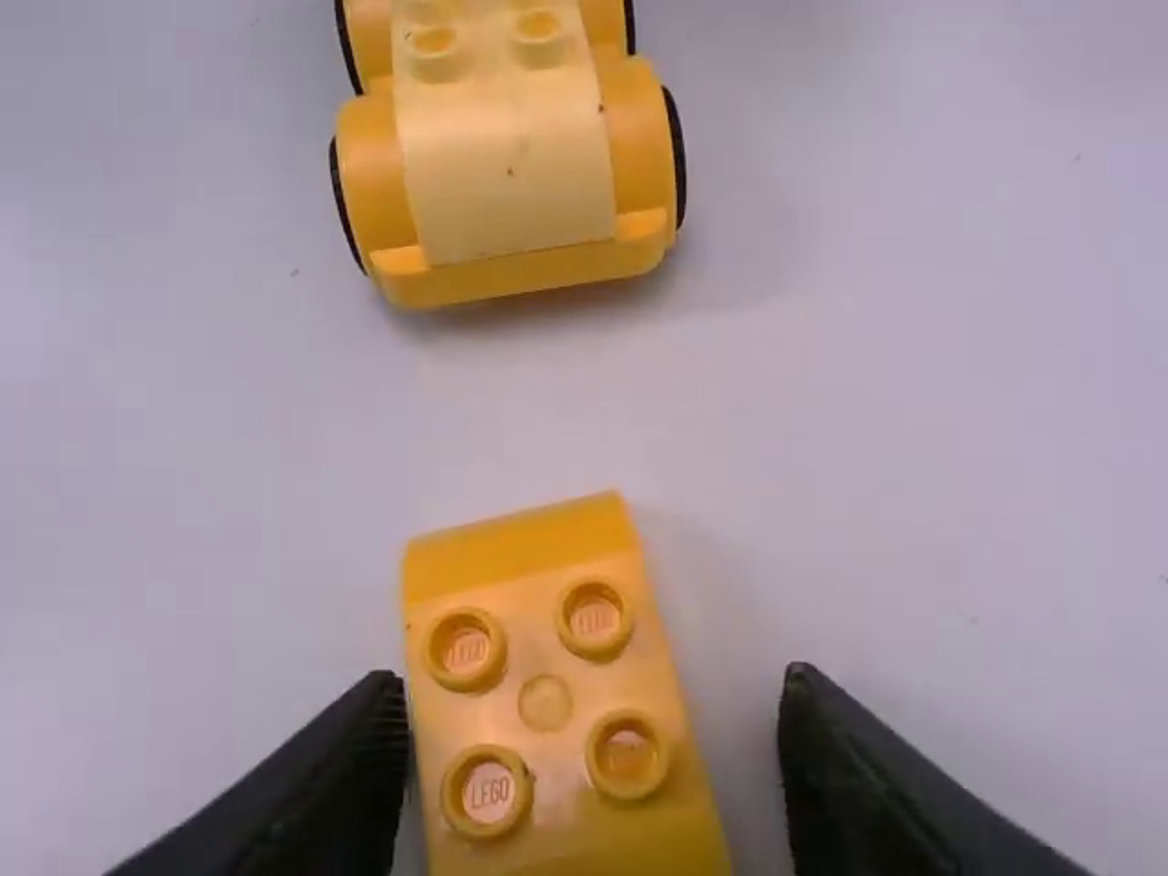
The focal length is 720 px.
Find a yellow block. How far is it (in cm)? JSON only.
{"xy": [561, 767], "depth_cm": 7.9}
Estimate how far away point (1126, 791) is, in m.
0.094
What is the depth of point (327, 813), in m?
0.069
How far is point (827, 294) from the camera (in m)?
0.137
